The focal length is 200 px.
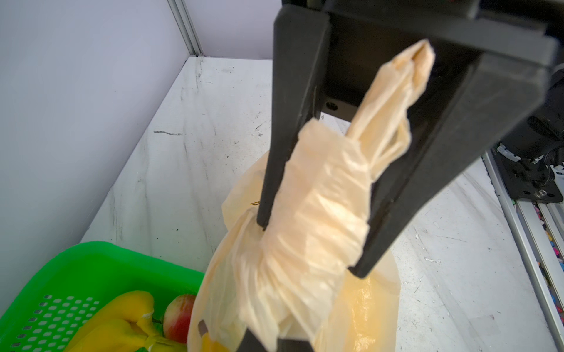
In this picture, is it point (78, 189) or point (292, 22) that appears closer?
point (292, 22)

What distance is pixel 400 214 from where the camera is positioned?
6.6 cm

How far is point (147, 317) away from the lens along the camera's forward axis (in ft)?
0.772

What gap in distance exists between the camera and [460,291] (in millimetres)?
279

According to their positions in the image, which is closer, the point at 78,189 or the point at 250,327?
the point at 250,327

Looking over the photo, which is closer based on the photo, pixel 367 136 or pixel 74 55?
pixel 367 136

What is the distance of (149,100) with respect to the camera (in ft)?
1.615

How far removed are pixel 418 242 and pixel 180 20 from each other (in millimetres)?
750

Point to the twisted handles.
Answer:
[320,198]

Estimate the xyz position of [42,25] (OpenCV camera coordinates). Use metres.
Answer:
(-0.345, -0.204, 0.290)

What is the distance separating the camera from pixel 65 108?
0.326m

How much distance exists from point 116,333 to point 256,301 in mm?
263

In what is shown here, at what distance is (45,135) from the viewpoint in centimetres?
30.4

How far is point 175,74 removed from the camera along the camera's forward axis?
572 millimetres

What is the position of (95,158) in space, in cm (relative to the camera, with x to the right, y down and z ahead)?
(-34.6, -2.6, 37.8)

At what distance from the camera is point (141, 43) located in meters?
0.456

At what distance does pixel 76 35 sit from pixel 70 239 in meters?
0.328

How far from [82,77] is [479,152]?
516 millimetres
